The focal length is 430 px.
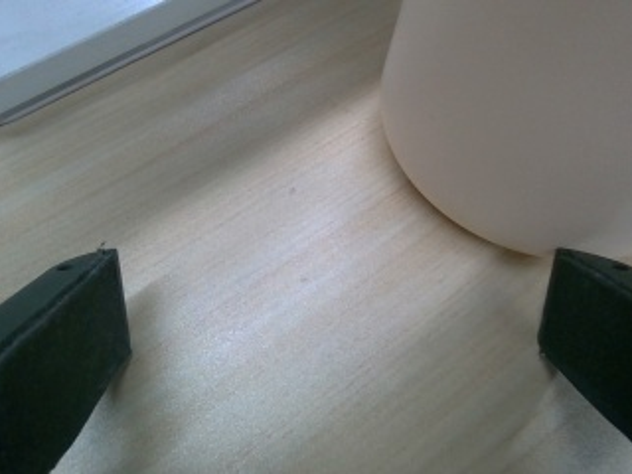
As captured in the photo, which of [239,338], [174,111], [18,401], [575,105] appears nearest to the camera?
[18,401]

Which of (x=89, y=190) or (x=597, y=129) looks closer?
(x=597, y=129)

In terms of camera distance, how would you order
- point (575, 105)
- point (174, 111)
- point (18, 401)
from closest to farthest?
point (18, 401), point (575, 105), point (174, 111)

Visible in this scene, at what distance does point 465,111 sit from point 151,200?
0.256 ft

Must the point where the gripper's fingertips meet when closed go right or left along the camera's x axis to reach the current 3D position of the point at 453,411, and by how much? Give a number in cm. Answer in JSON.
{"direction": "right", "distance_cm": 2.7}

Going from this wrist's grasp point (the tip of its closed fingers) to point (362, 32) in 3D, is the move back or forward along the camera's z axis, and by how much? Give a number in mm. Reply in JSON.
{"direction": "forward", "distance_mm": 27}

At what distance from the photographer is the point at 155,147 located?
11.7cm

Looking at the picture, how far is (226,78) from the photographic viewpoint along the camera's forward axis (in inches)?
5.09

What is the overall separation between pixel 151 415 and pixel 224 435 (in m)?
0.016

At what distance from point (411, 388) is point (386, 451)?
0.56 inches

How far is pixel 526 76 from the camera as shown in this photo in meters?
0.075

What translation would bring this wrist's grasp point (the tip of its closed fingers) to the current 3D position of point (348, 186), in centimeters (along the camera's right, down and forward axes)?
(0.6, -2.1, 0.2)

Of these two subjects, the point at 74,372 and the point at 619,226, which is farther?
the point at 619,226

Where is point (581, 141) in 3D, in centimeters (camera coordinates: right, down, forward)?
(4.6, -1.7, 7.7)

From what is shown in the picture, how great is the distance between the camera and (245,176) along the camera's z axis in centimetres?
11.5

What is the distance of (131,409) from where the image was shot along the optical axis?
0.089m

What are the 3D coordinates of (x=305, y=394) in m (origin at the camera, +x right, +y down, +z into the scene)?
(-0.002, 0.034, 0.093)

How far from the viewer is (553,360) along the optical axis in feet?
0.305

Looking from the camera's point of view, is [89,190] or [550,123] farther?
[89,190]

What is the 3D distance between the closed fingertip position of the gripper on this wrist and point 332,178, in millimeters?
23

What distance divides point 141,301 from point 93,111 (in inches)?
2.40

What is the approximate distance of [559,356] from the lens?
3.36 inches

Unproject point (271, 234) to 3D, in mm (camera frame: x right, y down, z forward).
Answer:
(-11, -1, 108)

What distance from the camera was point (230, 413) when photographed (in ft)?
0.295

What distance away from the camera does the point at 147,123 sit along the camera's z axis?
0.395 feet

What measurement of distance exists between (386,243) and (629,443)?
0.065 metres
